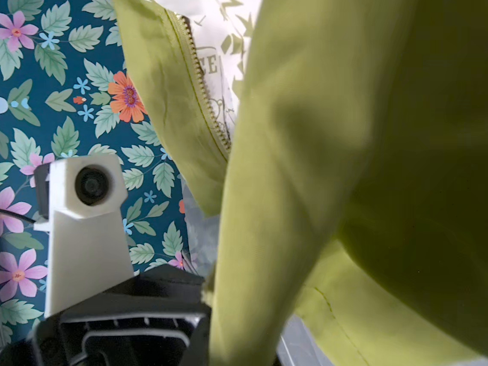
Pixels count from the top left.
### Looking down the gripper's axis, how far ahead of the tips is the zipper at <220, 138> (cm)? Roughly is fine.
Approx. 14 centimetres

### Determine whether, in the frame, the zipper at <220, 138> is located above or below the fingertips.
Above

